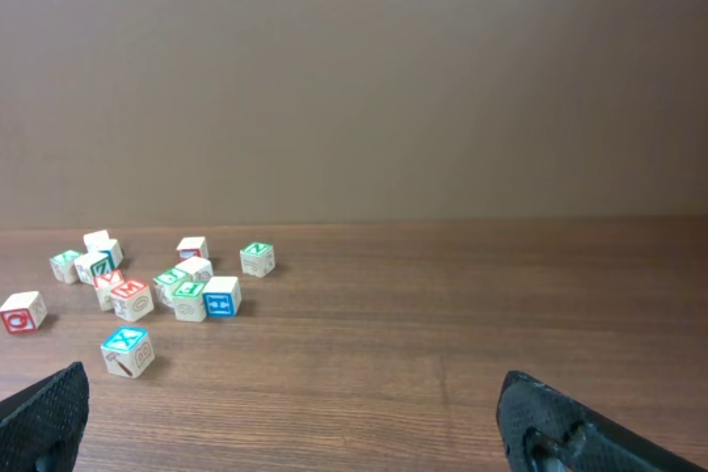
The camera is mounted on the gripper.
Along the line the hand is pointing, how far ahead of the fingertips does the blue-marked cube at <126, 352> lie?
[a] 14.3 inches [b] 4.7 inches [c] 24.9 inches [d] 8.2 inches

[d]

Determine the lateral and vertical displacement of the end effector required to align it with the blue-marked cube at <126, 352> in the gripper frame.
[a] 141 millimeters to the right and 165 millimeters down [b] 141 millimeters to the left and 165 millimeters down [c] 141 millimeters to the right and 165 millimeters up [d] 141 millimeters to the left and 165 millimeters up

[b]

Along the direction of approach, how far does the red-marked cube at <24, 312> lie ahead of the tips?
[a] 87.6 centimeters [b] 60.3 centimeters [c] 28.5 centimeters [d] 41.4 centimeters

[c]

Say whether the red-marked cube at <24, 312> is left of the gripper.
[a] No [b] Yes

[b]

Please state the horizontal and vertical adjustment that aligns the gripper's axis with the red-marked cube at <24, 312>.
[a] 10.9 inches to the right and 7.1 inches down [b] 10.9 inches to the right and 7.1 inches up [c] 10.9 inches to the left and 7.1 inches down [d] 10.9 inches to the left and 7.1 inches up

[c]

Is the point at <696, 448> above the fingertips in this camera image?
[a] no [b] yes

[a]

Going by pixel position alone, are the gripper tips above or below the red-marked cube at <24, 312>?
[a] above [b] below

[b]

